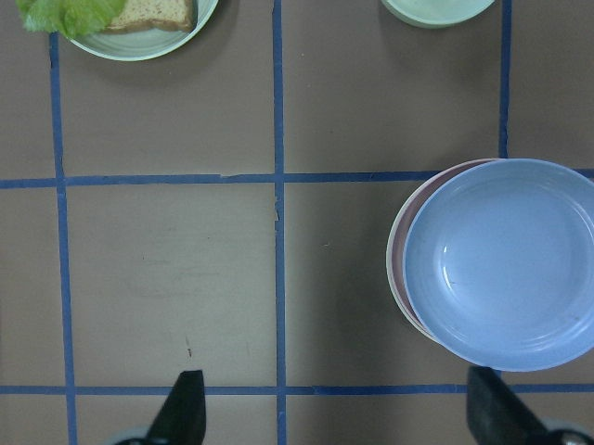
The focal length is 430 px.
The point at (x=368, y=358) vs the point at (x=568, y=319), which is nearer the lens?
the point at (x=568, y=319)
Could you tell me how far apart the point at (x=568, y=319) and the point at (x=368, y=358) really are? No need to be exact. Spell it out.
twenty-one centimetres
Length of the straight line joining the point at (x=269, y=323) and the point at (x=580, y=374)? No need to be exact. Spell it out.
thirty-five centimetres
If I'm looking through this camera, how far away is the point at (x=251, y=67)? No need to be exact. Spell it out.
forty-six centimetres
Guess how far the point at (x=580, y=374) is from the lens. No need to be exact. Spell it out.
forty-eight centimetres
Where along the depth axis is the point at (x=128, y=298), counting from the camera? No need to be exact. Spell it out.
forty-nine centimetres
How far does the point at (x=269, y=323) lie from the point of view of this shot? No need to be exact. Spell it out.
forty-nine centimetres
